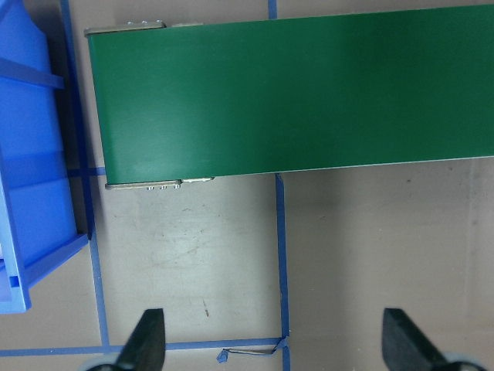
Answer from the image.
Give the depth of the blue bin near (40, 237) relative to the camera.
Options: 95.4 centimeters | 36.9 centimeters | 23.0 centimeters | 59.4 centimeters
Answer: 36.9 centimeters
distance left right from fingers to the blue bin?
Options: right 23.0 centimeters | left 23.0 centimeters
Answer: left 23.0 centimeters
